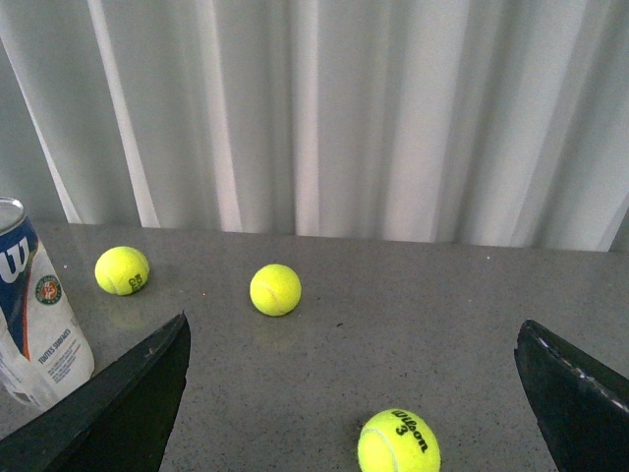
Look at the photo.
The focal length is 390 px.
Work out how far left or right the can at (37, 317) is from the claw. Tell me briefly.
Answer: It comes to 10.0 in left.
How far forward, along the gripper's axis, is the can at (37, 317) from the tips of the jaws? Tell me briefly.
Answer: Roughly 7.3 in.
